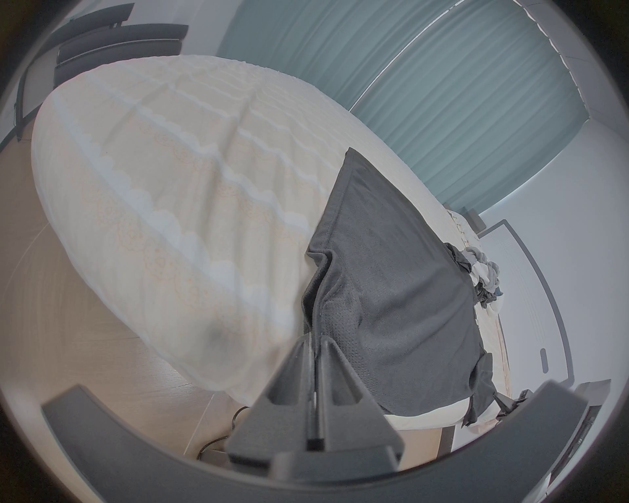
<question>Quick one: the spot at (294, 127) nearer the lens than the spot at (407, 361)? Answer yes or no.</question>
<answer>no</answer>
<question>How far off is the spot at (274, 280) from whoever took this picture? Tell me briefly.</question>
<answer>Looks like 11.3 cm.</answer>
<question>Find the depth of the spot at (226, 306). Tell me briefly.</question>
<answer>8.8 cm.</answer>
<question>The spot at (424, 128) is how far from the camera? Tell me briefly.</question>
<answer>About 112.1 cm from the camera.</answer>
